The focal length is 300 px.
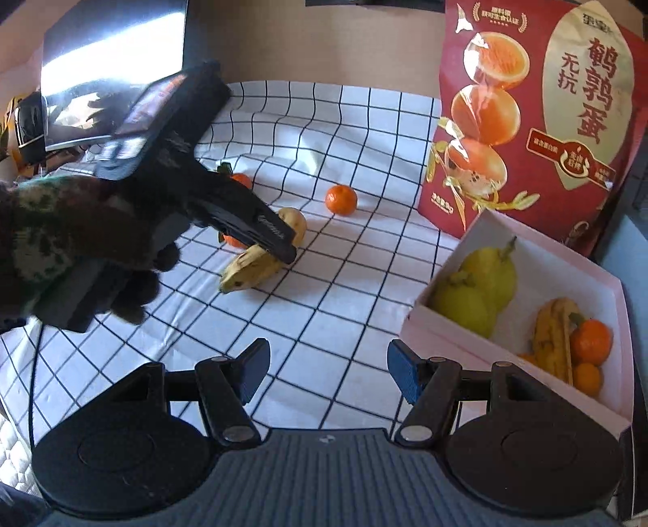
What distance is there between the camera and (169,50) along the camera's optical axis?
0.322 metres

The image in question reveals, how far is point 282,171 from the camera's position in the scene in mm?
422

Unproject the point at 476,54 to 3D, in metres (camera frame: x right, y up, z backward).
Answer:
(0.164, 0.240, -0.236)

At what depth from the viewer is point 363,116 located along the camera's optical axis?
414 millimetres

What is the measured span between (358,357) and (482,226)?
0.627ft

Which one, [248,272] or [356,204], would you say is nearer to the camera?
[248,272]

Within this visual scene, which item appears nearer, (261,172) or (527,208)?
(527,208)

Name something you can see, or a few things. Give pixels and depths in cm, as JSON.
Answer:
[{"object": "red snack bag", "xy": [539, 122], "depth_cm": 22.7}, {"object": "white checked cloth", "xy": [344, 292], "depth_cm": 28.8}, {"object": "dark monitor", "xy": [114, 61], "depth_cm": 36.3}]

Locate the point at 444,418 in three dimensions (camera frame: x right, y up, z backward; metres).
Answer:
(0.028, -0.034, -0.061)

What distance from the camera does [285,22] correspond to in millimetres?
360

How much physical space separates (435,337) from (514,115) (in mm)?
251

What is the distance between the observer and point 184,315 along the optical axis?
256 mm

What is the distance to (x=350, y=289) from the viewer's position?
0.960ft

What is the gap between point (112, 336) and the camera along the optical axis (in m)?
0.229

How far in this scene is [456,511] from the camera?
35mm

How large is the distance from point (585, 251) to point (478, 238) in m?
0.170

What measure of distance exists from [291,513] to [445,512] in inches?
0.98

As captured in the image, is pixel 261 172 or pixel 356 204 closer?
pixel 356 204
